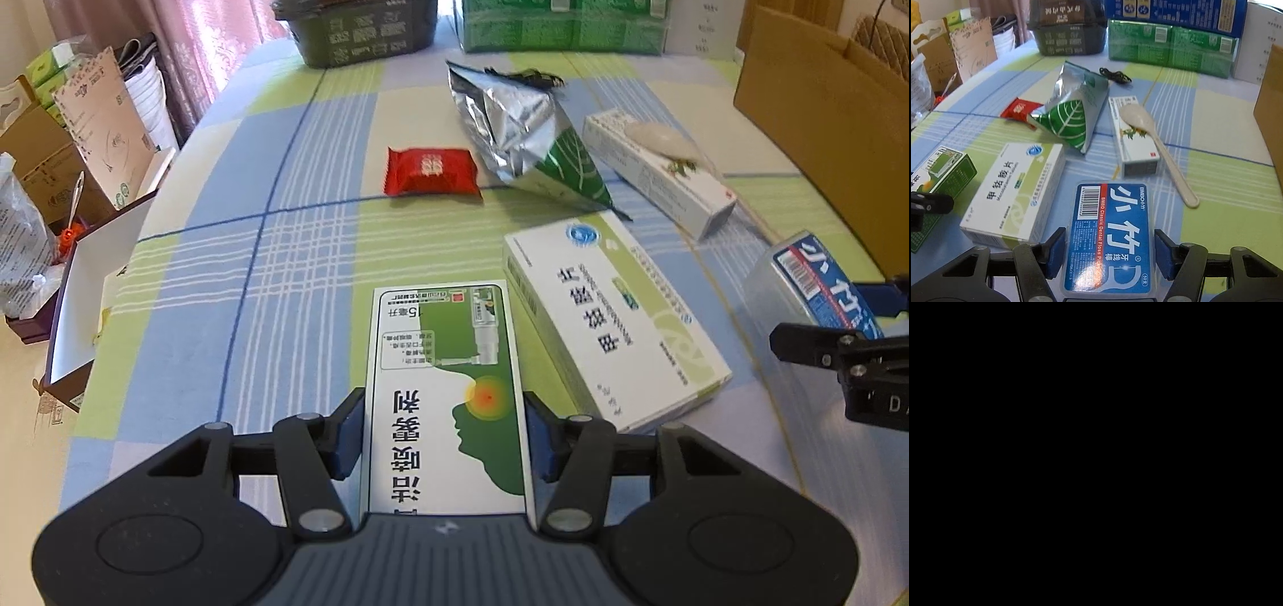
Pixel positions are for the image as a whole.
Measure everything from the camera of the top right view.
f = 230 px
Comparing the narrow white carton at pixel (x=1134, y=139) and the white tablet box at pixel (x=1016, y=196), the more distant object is the narrow white carton.
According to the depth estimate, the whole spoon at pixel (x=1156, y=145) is 25.1 centimeters from the camera.
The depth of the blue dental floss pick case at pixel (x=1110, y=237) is 12.1 centimeters.
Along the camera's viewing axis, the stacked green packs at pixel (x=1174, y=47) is 42.7 centimeters out.
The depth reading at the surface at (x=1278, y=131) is 23.6 centimeters.
